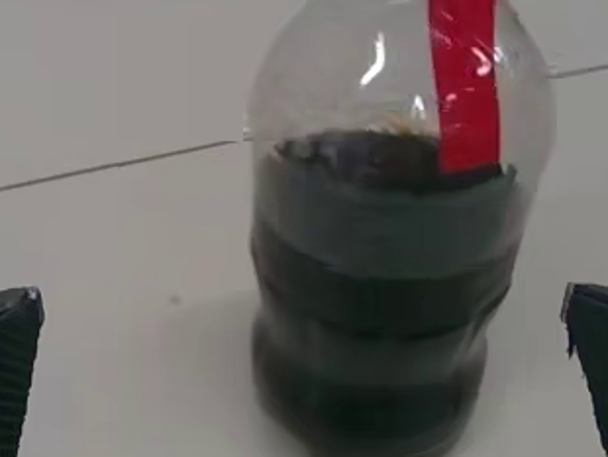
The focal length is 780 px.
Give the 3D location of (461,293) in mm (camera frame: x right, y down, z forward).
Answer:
(33, 14, 167)

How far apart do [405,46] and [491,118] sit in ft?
0.068

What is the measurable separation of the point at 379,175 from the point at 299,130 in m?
0.018

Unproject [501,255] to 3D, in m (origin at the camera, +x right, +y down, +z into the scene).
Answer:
(0.042, 0.006, 0.169)

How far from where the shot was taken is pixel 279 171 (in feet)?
0.526

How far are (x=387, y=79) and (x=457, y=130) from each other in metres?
0.016

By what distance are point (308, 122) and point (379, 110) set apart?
1.4 centimetres

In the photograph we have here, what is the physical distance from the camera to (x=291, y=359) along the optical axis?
0.192 meters

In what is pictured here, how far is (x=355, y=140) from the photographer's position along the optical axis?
0.491 ft

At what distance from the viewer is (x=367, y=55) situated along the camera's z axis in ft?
0.477

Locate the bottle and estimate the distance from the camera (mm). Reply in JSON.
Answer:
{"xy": [399, 255], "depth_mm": 159}

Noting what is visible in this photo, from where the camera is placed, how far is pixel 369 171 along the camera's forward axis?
0.497 ft

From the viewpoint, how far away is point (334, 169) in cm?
15.3

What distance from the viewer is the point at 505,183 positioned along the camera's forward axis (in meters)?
0.155

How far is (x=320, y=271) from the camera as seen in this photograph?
0.167 m
